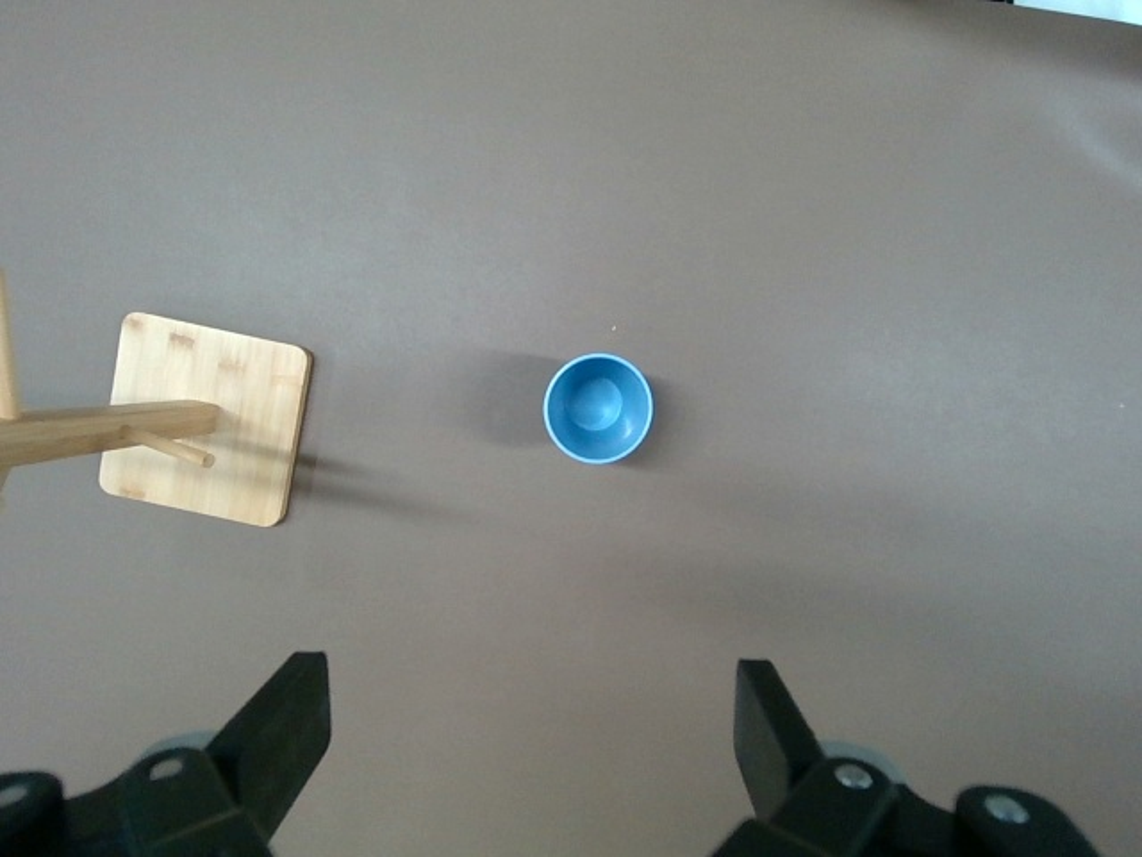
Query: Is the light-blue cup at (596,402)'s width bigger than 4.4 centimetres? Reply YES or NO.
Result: YES
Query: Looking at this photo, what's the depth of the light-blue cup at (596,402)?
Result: It's about 23.5 inches away.
